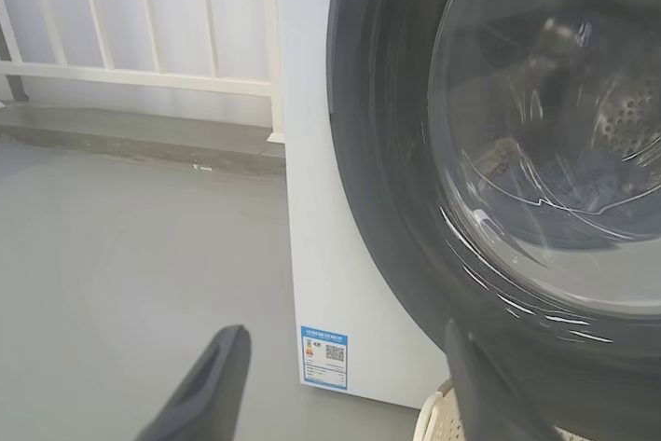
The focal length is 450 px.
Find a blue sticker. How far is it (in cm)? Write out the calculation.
Location: (323, 358)
Endpoints: (301, 358), (348, 358)
Apparent span = 348 - 301 = 47 px
Real span ≈ 7.0 cm
Distance = focal length × real span / apparent span = 450 × 7.0 / 47 = 67.0 cm
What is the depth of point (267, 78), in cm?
132.9
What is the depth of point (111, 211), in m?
1.162
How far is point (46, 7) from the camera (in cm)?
131.3
